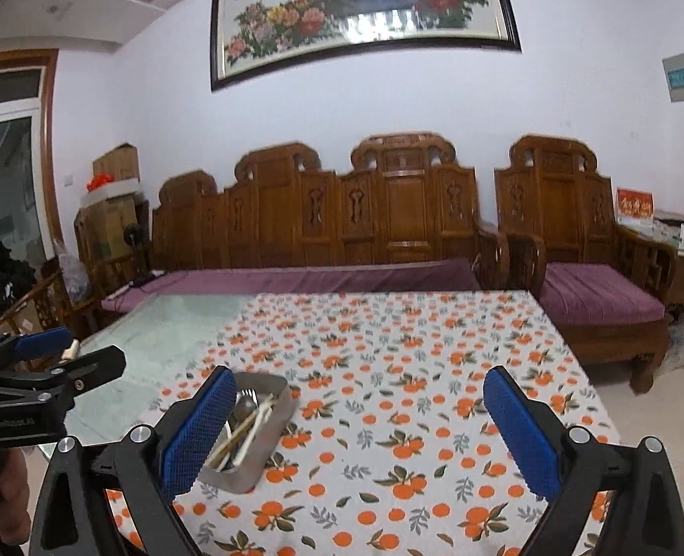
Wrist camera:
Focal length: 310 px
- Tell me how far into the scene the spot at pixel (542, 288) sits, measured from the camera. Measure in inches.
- Somewhere near 37 inches.
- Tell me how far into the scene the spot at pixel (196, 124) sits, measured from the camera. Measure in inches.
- Somewhere near 66 inches.
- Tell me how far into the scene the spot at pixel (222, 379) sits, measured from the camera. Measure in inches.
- Somewhere near 4 inches.
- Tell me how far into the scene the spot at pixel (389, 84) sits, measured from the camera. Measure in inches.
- Somewhere near 53 inches.
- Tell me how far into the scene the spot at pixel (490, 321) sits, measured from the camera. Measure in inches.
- Somewhere near 26 inches.
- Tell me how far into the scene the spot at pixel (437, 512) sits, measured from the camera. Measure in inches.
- Somewhere near 10 inches.
